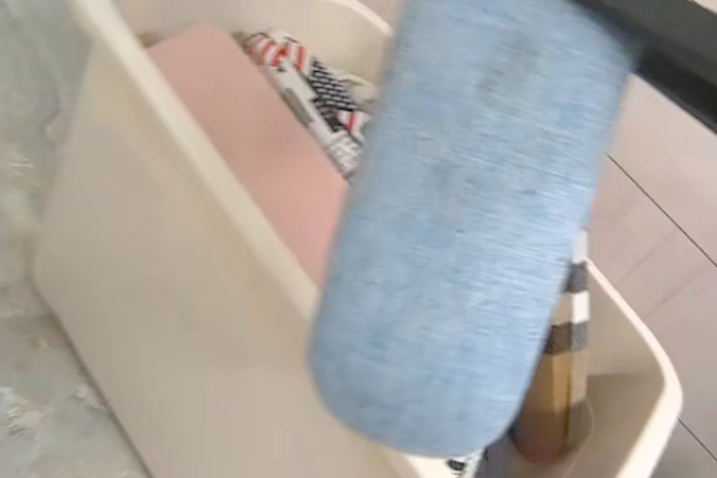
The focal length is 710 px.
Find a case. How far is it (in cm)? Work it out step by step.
Location: (477, 118)
Edge pixels: (379, 97), (605, 159)
Span in pixels = √((605 − 379)² + (159 − 97)²) = 234 px
Physical span ≈ 5.6 cm
Depth = focal length × physical span ÷ span in pixels = 710 × 5.6 ÷ 234 = 17.0 cm
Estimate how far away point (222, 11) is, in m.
0.386
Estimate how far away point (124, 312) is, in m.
0.343
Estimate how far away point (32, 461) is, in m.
0.336
